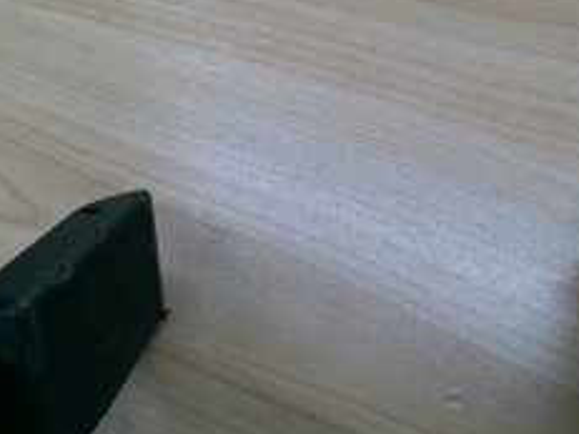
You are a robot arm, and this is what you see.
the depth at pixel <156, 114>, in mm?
Maybe 121 mm.
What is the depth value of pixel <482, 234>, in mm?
About 102 mm from the camera.
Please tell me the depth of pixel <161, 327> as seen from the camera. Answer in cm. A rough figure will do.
Maybe 10 cm.
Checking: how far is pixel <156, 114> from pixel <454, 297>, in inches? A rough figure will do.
About 3 in.
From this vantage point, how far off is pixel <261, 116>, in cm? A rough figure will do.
Depth: 12 cm.
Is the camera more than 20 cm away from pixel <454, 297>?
no
